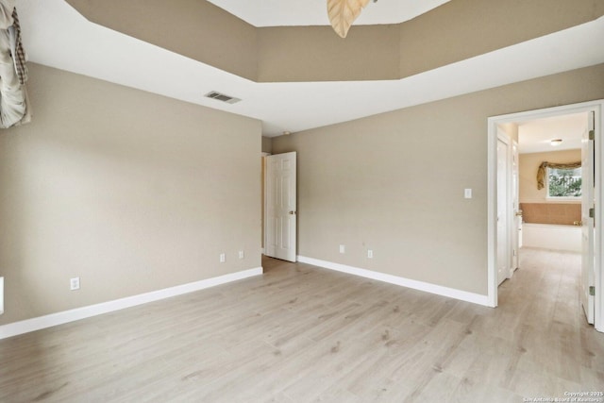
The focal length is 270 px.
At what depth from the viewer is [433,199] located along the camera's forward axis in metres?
3.55

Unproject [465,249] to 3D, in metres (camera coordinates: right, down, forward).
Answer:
(1.97, 0.58, 3.28)

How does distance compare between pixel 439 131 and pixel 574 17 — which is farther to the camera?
pixel 439 131

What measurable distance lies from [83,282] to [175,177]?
1.45 metres

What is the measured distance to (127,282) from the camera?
3062 mm

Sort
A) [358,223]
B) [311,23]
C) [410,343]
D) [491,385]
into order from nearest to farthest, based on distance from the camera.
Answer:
[491,385], [410,343], [311,23], [358,223]

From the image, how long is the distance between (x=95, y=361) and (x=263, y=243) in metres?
3.85

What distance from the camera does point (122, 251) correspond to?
119 inches

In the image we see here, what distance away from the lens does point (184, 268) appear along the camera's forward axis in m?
3.53

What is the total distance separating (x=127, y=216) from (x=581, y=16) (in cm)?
437

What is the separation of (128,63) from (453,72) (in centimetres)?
311

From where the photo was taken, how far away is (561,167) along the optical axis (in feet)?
23.3

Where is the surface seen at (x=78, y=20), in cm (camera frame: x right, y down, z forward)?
(-159, -129, 195)

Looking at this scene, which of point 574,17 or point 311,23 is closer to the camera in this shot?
point 574,17

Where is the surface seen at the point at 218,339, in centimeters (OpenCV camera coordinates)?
(-74, 122, 240)

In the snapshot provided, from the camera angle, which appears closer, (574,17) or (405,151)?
(574,17)

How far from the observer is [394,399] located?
1.69 metres

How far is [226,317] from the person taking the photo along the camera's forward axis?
111 inches

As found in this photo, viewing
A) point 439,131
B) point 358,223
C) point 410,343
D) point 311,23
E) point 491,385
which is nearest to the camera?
point 491,385

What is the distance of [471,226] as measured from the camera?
10.6ft

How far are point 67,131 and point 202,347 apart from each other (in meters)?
2.45

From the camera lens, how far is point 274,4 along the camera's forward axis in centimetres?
249

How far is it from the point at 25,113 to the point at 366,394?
3357mm
